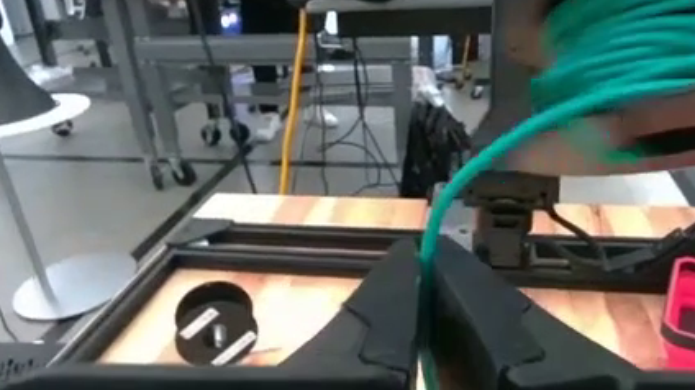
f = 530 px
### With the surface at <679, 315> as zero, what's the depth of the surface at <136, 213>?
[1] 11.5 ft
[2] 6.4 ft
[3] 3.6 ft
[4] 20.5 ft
2

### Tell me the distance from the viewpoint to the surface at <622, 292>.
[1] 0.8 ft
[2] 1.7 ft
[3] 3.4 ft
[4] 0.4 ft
2

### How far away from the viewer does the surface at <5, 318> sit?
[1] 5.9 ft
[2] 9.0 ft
1

